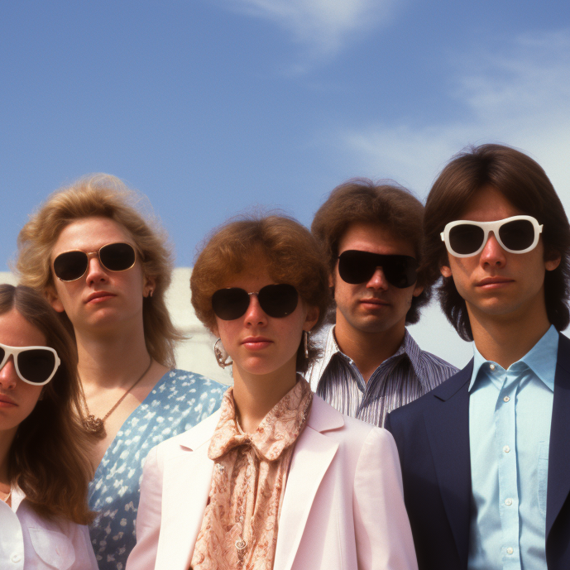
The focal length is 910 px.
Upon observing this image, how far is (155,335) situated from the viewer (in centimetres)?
545

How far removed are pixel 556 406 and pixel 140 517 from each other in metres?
1.63

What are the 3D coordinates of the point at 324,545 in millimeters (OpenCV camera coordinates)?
(135, 892, 3158)

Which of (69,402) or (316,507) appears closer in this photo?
(316,507)

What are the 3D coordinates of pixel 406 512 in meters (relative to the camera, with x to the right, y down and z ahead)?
(0.45, 0.84, 3.40)

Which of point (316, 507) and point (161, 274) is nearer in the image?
point (316, 507)

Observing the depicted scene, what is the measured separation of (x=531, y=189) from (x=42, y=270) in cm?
270

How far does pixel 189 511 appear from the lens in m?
3.38

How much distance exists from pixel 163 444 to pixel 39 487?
21.6 inches

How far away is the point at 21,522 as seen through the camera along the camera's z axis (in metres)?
3.56

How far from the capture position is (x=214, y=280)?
11.4ft

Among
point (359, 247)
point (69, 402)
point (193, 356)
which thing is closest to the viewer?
point (69, 402)

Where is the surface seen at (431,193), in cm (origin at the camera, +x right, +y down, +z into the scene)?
(61, -38, 384)

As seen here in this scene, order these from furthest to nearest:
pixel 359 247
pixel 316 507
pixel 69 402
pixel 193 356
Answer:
1. pixel 193 356
2. pixel 359 247
3. pixel 69 402
4. pixel 316 507

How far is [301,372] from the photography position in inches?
150

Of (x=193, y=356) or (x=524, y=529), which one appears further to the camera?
(x=193, y=356)

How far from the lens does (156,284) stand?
539 cm

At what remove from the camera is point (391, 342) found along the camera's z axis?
5.14m

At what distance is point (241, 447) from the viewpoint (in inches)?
136

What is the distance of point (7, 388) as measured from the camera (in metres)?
3.61

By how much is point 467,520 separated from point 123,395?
217cm

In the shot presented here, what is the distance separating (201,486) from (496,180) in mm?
1663

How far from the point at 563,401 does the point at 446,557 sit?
2.35 ft
